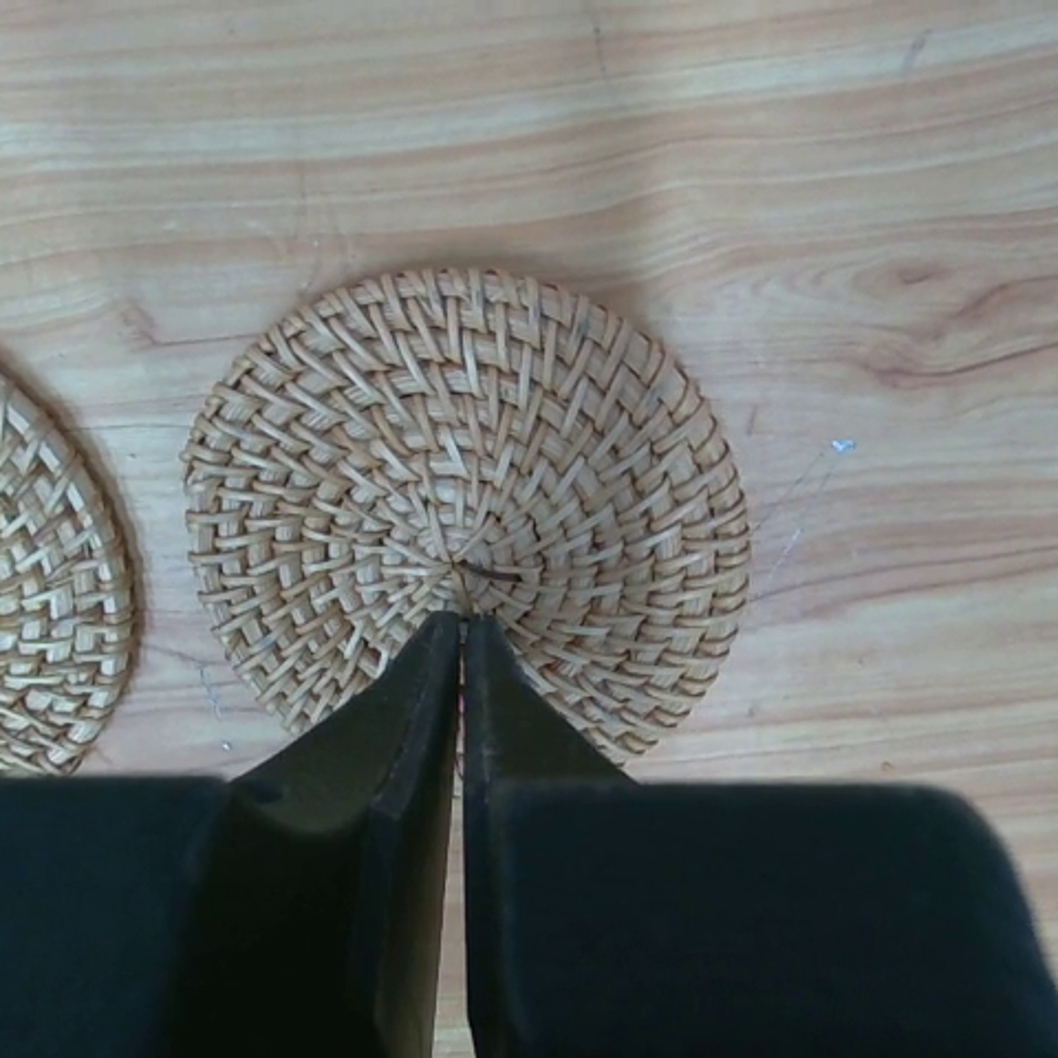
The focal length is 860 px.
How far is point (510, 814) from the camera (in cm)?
3.3
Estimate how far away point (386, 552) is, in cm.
14.7
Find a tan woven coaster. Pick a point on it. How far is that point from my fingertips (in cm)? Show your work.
Where the fingertips would meet: at (461, 636), depth ≈ 14.9 cm
Tan woven coaster: at (444, 439), depth ≈ 13.9 cm
Ahead = object depth - fingertip depth = 13.9 - 14.9 = -1.0 cm
Right of the fingertips ≈ -0.2 cm
Down from the fingertips ≈ -3.3 cm
Total distance = sqrt(ahead^2 + right^2 + down^2) = sqrt((-1.0)^2 + (-0.2)^2 + (-3.3)^2) = 3.5 cm
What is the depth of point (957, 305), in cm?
13.2
